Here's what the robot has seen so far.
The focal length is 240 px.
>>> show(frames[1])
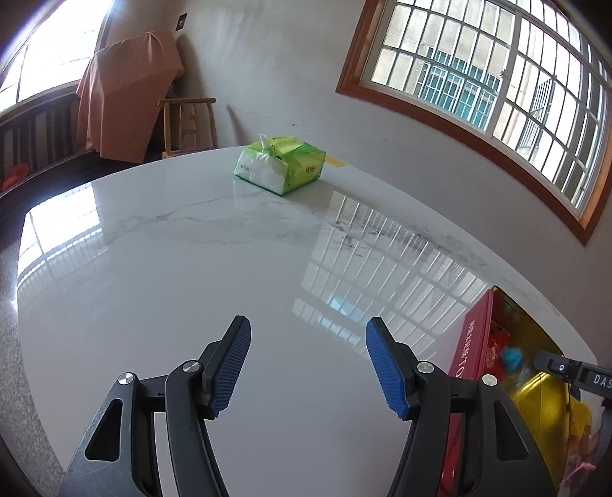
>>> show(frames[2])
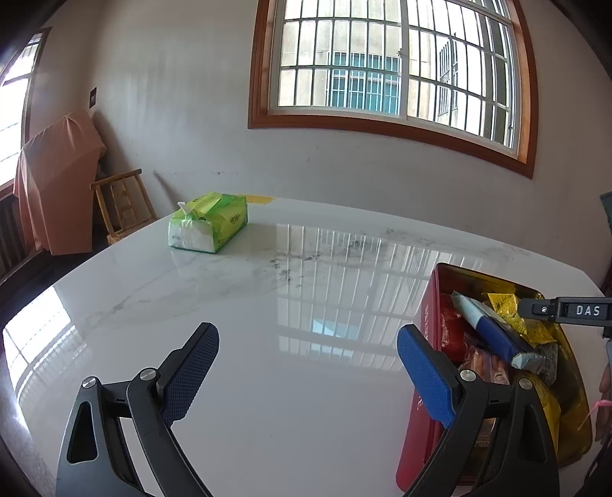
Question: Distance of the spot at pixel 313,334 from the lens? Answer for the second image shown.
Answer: roughly 8.5 in

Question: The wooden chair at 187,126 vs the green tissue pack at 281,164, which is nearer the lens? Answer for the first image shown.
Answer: the green tissue pack

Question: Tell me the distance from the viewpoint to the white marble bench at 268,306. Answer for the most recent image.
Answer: roughly 9.7 in

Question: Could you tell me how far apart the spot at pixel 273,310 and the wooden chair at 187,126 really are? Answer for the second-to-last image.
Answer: roughly 60.8 in

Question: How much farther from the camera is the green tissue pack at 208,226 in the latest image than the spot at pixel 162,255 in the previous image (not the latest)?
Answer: 5.3 in

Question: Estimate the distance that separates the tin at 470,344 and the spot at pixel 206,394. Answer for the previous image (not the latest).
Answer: roughly 8.0 in

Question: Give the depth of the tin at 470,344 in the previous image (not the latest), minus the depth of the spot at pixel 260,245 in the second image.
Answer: -8.5 in

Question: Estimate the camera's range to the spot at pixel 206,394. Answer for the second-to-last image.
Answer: roughly 2.5 in

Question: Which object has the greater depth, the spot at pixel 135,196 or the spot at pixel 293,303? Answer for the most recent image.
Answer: the spot at pixel 135,196

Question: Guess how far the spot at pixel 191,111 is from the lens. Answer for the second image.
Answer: roughly 41.2 in

